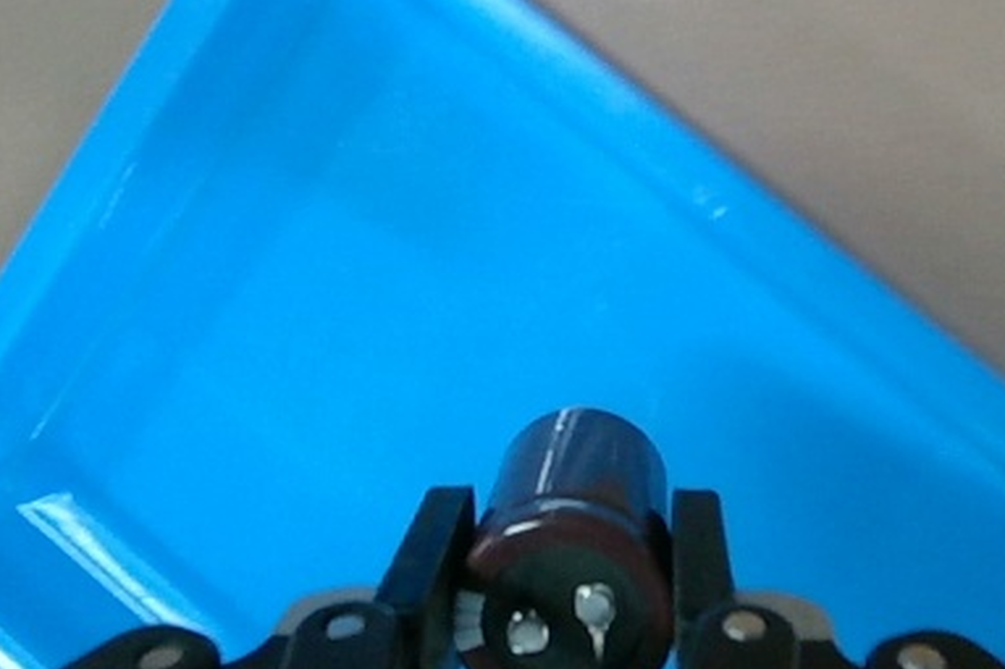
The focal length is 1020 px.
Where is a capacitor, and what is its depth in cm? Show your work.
Location: (565, 565)
Edge pixels: (468, 558), (670, 571)
Apparent span = sqrt((670 - 468)^2 + (571 - 558)^2) = 202 px
True span: about 2.7 cm
Distance from the camera = focal length * true span / apparent span = 1020 * 2.7 / 202 = 13.6 cm
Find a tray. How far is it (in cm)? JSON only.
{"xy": [310, 219], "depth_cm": 30.7}
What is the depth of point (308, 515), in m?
0.320
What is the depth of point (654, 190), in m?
0.289
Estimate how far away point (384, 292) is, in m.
0.306
